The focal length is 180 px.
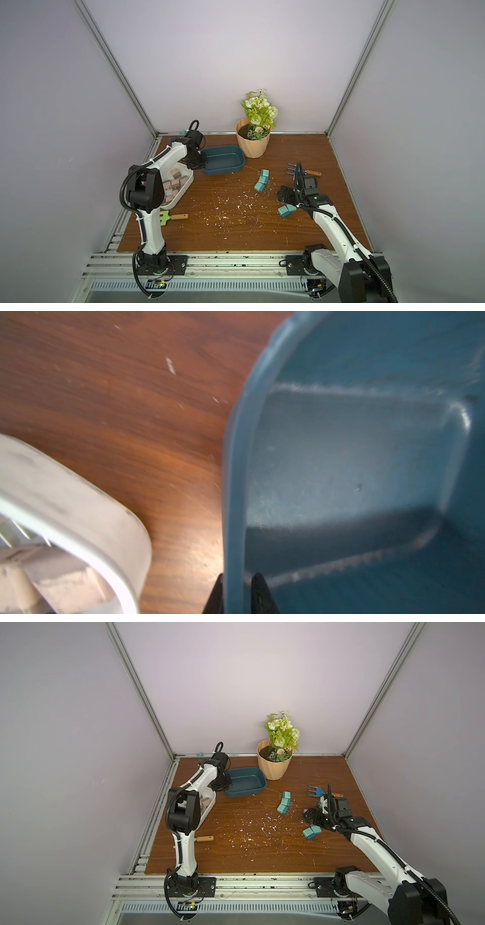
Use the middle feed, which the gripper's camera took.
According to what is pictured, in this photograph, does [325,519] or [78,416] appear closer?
[78,416]

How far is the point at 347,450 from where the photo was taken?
0.14m

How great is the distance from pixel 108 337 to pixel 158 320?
3.1cm

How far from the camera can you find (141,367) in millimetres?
116

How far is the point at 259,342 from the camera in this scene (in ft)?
0.41

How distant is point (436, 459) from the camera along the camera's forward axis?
0.506 feet

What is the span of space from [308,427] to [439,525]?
0.17 m

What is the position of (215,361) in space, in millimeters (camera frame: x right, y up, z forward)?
(-18, 64, 124)

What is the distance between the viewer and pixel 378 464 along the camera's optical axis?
0.14 metres

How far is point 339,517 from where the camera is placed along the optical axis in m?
0.15

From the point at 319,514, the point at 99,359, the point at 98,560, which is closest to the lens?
the point at 98,560

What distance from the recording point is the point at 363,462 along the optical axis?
140 mm

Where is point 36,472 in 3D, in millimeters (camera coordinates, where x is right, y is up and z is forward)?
(-111, -5, 92)

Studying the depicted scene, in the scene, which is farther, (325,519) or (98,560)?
(325,519)

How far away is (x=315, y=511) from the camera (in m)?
0.14

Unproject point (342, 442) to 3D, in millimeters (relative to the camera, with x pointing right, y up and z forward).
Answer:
(72, 13, 132)

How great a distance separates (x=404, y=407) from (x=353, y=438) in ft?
0.14

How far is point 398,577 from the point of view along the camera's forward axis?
0.15 metres

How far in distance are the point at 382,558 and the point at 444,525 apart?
7.0 cm

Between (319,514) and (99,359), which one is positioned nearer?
(99,359)

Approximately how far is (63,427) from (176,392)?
0.250ft

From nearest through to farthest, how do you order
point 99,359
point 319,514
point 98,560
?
point 98,560 < point 99,359 < point 319,514

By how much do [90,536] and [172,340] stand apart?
0.12 meters
